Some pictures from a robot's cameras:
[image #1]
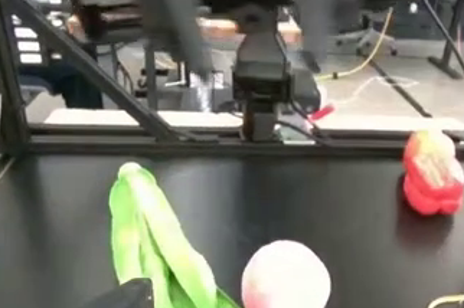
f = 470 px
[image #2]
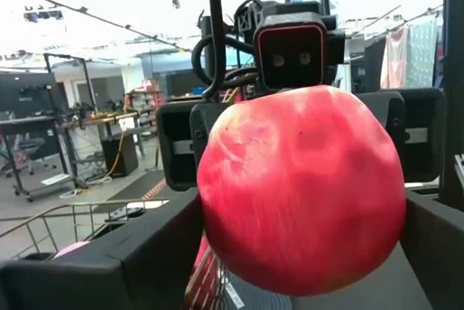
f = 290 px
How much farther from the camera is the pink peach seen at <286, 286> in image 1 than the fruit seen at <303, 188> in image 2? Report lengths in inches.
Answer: 11.8 inches
